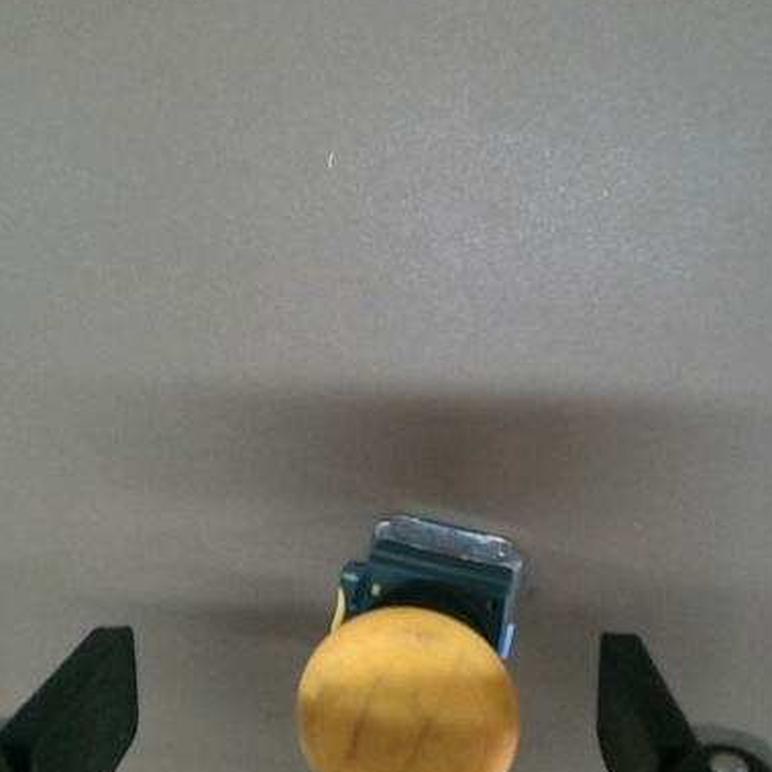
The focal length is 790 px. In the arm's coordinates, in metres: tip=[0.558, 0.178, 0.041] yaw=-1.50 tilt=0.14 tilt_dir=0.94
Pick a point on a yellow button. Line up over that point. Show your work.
Yellow button: at (408, 722)
Where the gripper would land: (374, 652)
Error right in the image ~ 0.010 m
Error up in the image ~ -0.001 m
Image right, in the arm's axes = (cos(yaw), sin(yaw)) = (cos(-1.50), sin(-1.50)) = (0.071, -0.997)
Image up, in the arm's axes = (-sin(yaw), cos(yaw)) = (0.997, 0.071)
Move = error right * image right + error up * image up = 0.010 * (0.071, -0.997) + (-0.001) * (0.997, 0.071) = (0.000, -0.010) m
Goal = tip + move = (0.558, 0.178) + (0.000, -0.010) = (0.558, 0.168) m
Distance to move = sqrt(0.000**2 + (-0.010)**2) = 0.010 m
Lined up already (within 0.02 m)? 0.010 < 0.02, so yes
